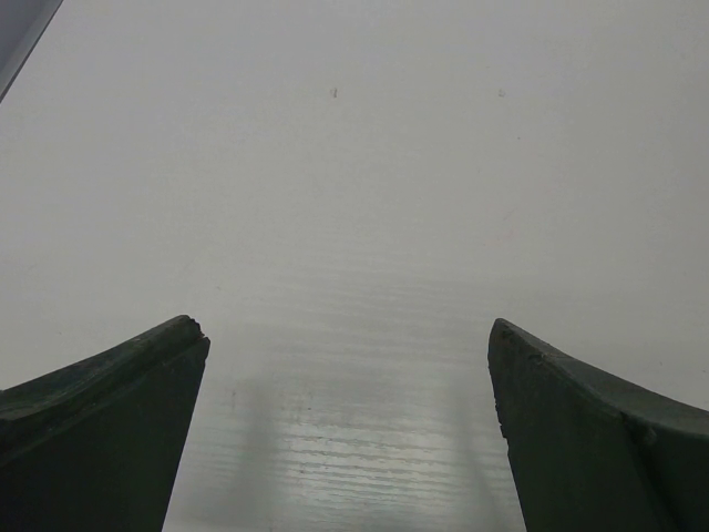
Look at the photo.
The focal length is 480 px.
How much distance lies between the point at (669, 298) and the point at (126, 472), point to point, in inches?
8.2 inches

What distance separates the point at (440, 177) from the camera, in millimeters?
235 millimeters

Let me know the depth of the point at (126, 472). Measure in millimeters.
99 millimeters

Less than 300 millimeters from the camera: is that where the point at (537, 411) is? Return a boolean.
true

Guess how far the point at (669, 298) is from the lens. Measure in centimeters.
19.9 centimeters

